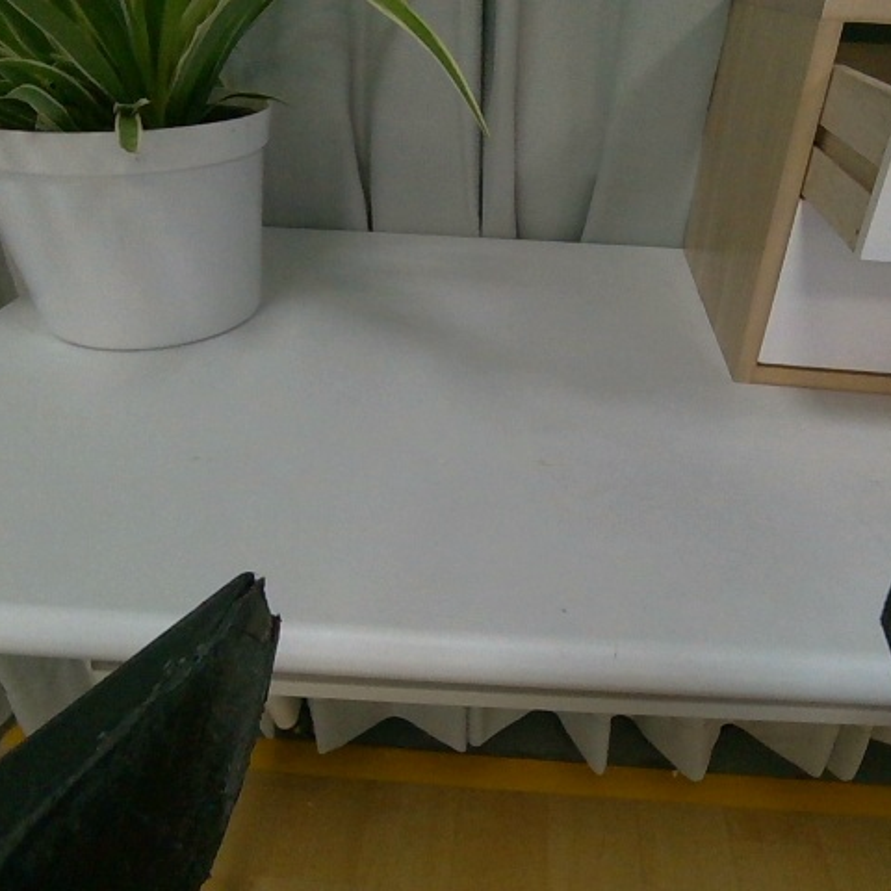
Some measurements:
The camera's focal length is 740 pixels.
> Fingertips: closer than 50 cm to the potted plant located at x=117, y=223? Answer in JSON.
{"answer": true}
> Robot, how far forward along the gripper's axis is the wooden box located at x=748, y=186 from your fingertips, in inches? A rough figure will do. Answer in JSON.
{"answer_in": 16}
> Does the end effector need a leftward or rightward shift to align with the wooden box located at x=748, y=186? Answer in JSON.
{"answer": "right"}
